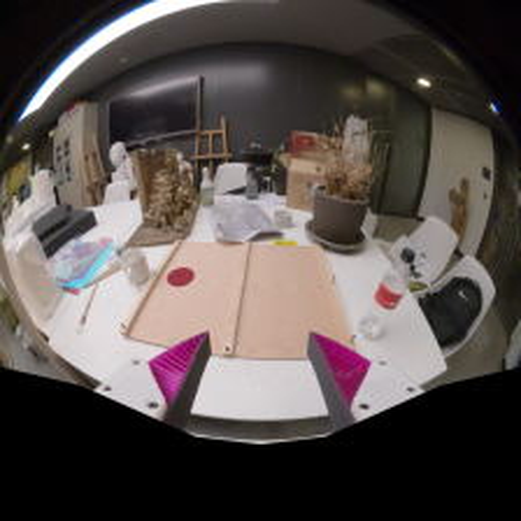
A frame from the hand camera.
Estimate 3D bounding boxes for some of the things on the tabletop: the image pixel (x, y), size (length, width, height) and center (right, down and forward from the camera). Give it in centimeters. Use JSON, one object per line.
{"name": "wooden board", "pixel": [254, 301], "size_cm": [54.4, 43.0, 1.8], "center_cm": [-5.8, 7.0, 56.6]}

